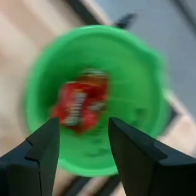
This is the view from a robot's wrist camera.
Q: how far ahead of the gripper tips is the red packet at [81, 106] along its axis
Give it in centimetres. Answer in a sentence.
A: For the fingertips to be even with the red packet at [81, 106], the arm must advance 14.8 centimetres.
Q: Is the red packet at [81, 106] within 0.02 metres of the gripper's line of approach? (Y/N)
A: N
